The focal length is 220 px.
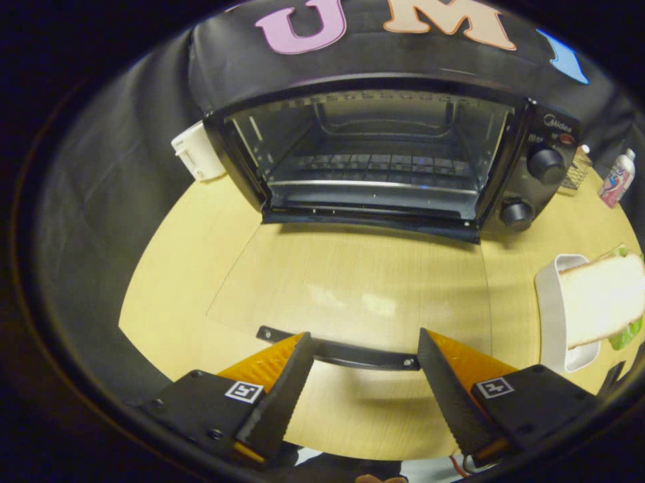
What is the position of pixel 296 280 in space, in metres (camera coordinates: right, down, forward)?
(-0.033, 0.054, 0.264)

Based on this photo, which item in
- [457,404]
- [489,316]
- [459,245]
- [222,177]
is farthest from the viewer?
[222,177]

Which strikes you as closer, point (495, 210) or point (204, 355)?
point (495, 210)

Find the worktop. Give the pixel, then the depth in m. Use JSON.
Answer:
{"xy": [182, 268], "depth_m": 0.355}

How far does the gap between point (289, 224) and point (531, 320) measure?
1.158ft

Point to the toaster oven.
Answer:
(391, 161)

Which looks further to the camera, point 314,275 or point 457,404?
point 314,275

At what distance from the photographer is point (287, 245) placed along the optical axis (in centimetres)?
30.4

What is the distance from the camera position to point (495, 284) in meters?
0.185

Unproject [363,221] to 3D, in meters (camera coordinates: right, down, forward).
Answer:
(0.047, -0.028, 0.251)

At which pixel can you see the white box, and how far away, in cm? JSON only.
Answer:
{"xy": [195, 151], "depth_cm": 39.1}

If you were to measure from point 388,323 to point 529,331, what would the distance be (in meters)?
0.165

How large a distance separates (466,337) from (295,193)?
11.27 inches

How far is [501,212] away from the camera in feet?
0.538

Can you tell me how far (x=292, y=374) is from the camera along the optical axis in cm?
9.5

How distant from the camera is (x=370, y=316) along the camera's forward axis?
210 millimetres

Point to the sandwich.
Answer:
(605, 294)

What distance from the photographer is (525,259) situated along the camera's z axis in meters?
0.188

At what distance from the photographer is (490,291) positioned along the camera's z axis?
0.600 ft

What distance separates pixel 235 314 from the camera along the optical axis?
10.28 inches

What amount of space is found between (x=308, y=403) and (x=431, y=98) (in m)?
0.332
